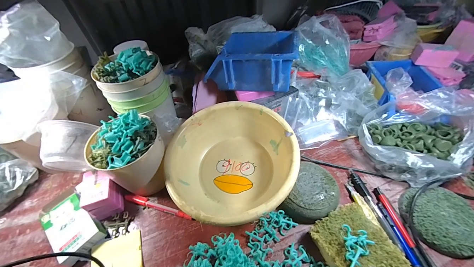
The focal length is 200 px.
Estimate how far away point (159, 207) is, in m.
0.364
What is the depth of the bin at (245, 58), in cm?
40.5
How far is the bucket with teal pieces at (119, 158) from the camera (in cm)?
35.9
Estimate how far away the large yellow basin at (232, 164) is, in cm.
36.8
